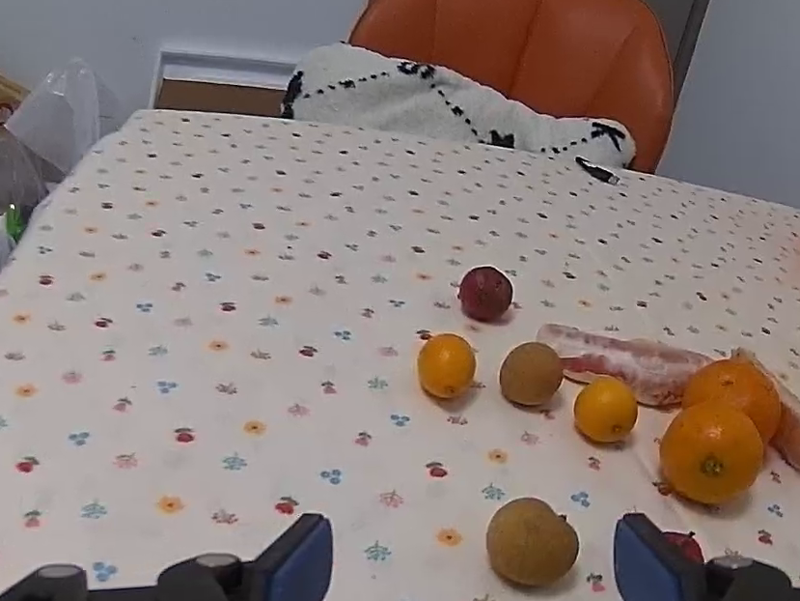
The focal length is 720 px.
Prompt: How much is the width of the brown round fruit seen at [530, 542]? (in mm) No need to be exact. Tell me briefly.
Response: That'd be about 28 mm.

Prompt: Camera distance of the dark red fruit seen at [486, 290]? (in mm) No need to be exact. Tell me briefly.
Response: The depth is 334 mm.

